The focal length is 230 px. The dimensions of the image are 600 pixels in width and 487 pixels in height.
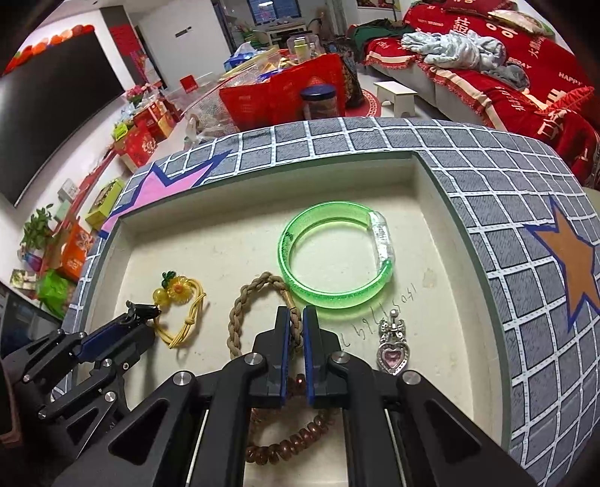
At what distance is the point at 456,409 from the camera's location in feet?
0.148

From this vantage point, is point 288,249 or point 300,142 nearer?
point 288,249

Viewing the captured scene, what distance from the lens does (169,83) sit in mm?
2928

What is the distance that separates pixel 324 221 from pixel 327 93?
469mm

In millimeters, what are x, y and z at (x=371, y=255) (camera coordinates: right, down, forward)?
(51, 0, 146)

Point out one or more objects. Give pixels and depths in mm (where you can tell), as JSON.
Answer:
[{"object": "braided brown rope bracelet", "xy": [240, 306]}, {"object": "tray", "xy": [225, 244], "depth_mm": 177}, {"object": "grey checked cloth", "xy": [505, 210]}, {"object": "orange star", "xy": [574, 258]}, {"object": "heart pendant", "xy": [392, 348], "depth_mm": 109}, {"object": "copper spiral hair tie", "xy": [285, 445]}]

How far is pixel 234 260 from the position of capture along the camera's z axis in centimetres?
16.7

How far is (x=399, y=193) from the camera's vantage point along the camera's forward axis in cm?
16.6

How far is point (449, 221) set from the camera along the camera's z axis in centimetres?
12.0

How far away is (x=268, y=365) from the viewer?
0.076 m

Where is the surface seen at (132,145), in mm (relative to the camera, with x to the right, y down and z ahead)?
(-1423, -980, 1501)

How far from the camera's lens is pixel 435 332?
111mm

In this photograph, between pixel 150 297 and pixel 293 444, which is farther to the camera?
pixel 150 297

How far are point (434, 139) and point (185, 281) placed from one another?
291 millimetres

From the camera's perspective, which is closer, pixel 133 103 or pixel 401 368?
pixel 401 368

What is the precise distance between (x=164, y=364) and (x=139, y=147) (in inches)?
87.84

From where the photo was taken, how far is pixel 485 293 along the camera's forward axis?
88 mm

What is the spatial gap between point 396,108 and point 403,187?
4.762 ft
